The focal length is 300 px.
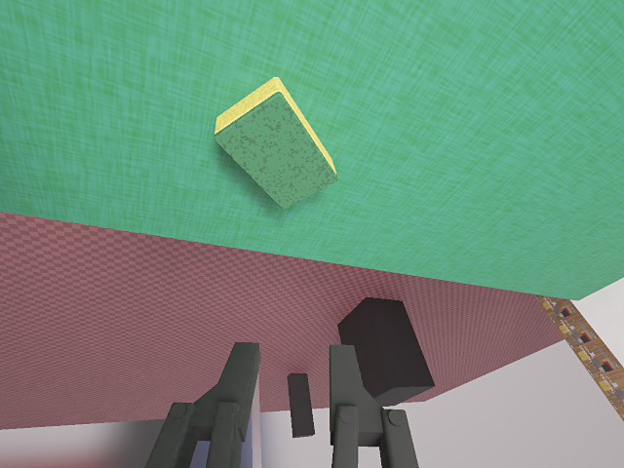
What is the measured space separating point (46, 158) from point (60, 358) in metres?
2.635

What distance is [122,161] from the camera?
10.28 inches

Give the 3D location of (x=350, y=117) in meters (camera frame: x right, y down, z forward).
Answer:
(0.033, -0.101, 0.262)

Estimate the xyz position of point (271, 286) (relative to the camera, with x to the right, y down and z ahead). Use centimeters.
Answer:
(-24.8, 32.0, 185.7)

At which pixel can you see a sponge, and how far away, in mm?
(275, 144), 235 mm

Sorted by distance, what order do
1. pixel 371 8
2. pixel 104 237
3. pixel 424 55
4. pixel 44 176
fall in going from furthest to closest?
1. pixel 104 237
2. pixel 44 176
3. pixel 424 55
4. pixel 371 8

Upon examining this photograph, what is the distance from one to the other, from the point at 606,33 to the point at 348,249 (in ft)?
1.003

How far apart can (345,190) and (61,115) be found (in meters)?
0.247

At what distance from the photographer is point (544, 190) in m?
0.374

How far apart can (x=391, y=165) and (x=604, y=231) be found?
16.13 inches

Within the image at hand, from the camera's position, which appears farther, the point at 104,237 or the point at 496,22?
the point at 104,237

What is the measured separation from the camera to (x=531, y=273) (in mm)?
540

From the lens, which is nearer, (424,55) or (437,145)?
(424,55)

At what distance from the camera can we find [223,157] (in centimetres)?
27.3

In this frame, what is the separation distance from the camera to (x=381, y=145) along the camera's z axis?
289 millimetres

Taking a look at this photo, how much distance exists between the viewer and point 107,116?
23.2 centimetres

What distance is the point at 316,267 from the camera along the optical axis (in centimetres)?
178.0

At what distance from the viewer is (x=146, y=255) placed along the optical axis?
1.486m
